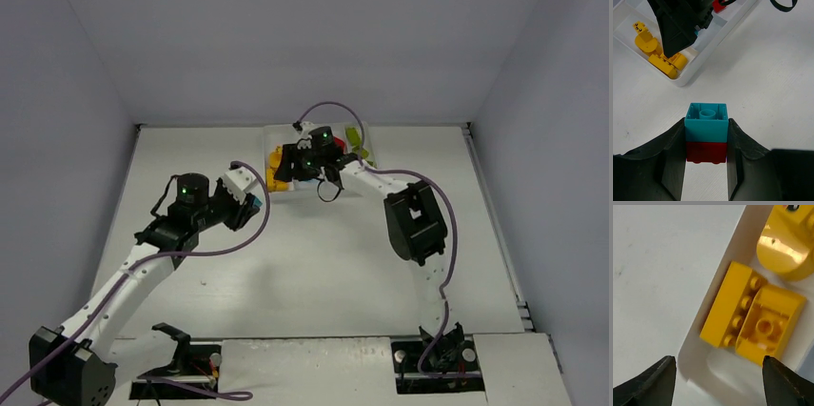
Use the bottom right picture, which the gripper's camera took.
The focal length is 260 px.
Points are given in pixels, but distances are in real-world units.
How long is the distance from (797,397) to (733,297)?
0.114 metres

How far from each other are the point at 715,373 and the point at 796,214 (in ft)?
0.469

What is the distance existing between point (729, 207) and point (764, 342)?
129 mm

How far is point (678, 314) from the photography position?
0.257 meters

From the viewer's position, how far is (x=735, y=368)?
215 millimetres

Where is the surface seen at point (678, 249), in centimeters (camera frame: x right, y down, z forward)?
(-3.6, -5.6, 26.6)

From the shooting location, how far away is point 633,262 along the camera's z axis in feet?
0.977

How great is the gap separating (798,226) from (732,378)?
0.132m

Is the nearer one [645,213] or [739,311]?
[739,311]

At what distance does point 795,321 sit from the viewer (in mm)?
183

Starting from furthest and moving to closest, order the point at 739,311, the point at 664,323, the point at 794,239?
the point at 664,323 > the point at 739,311 > the point at 794,239

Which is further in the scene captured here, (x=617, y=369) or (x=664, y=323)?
(x=617, y=369)

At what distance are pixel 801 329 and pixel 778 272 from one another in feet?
0.154

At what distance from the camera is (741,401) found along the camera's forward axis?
0.691 feet

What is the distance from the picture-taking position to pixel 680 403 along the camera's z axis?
0.795 ft

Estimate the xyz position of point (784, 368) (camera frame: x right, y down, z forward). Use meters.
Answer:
(0.032, 0.029, 0.115)

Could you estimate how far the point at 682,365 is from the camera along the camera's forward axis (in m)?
0.199

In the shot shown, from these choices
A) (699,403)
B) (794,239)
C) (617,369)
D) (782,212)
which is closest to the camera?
(782,212)

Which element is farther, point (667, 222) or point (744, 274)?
point (667, 222)

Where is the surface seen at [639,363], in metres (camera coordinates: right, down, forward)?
(-0.080, 0.062, 0.276)

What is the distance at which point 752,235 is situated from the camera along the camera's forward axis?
0.199m

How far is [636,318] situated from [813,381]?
0.637 feet

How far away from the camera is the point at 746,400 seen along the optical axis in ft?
0.683
